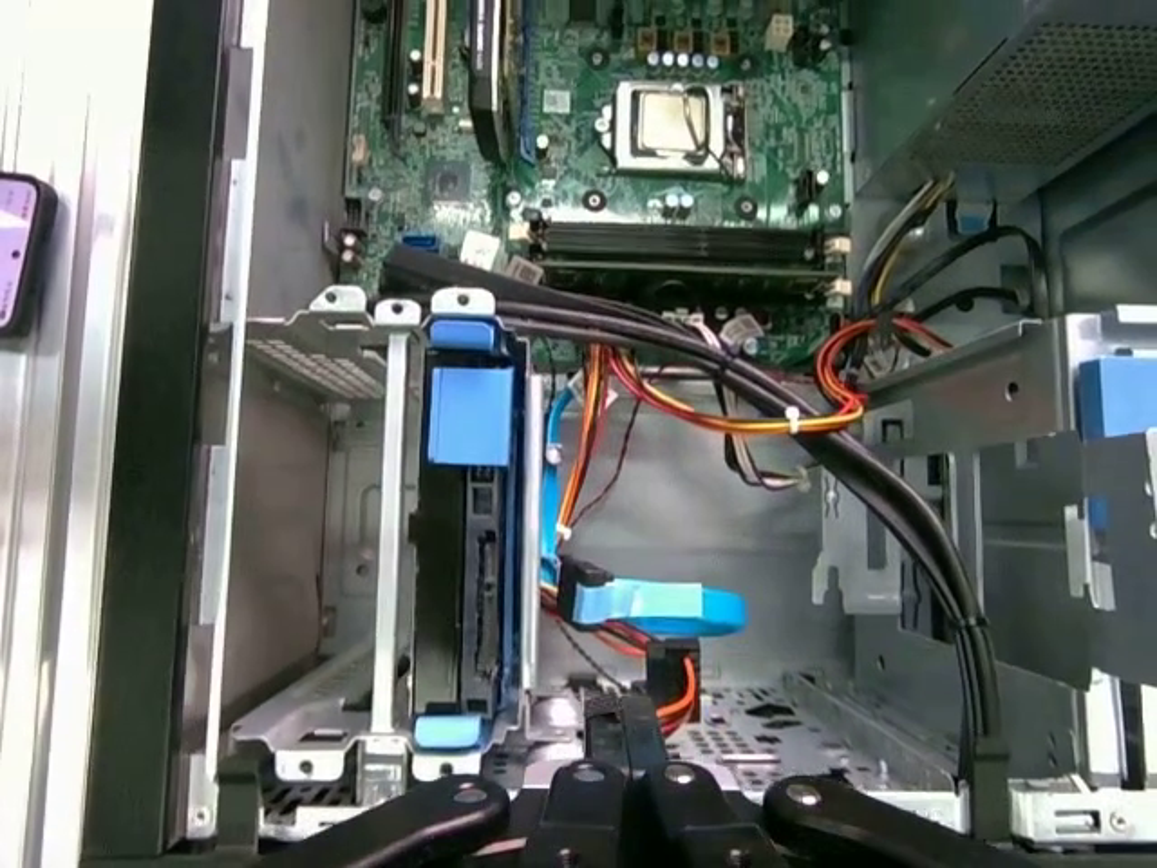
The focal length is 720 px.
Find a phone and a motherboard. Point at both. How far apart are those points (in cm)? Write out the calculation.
Phone: pixel (26, 198), depth: about 34.0 cm
Motherboard: pixel (640, 152), depth: about 34.5 cm
Difference in the image plane: about 29.7 cm
Depth difference = 34.5 - 34.0 = 0.5 cm
Distance = sqrt(difference in the image plane^2 + depth difference^2) = sqrt(29.7^2 + 0.5^2) = 29.7 cm
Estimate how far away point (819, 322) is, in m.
0.347
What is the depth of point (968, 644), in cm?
21.2
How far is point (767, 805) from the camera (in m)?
0.106
